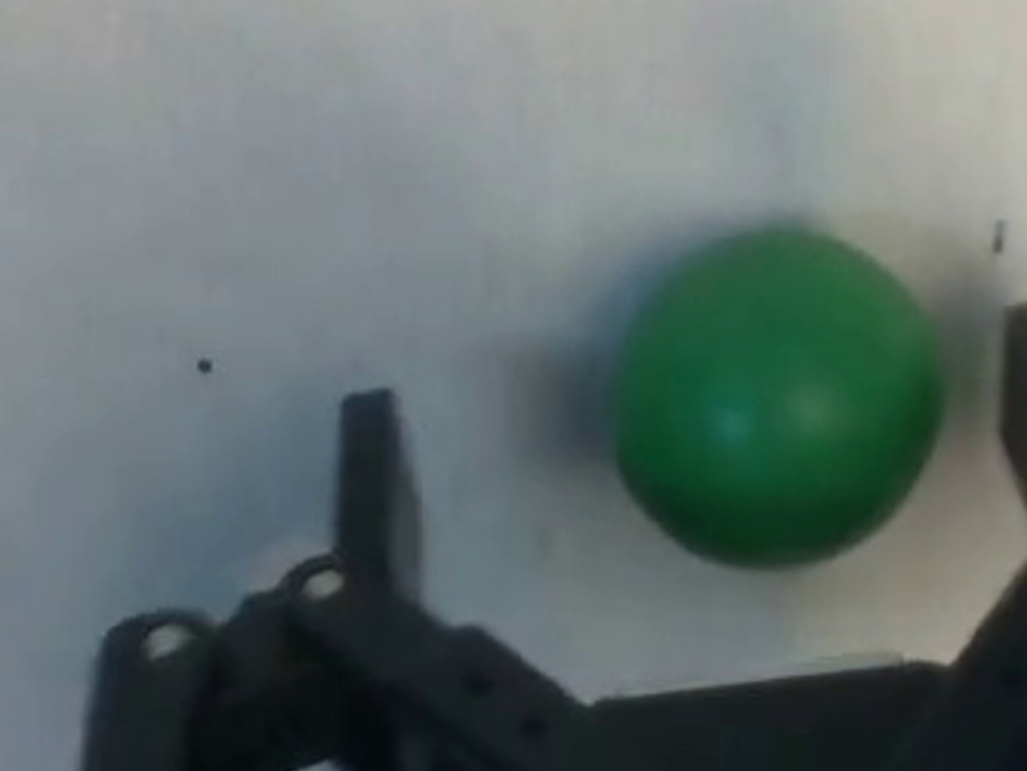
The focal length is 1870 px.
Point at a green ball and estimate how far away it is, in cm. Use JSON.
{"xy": [775, 371], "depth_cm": 23.1}
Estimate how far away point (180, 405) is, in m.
0.280
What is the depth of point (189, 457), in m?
0.286
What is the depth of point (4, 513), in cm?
29.5
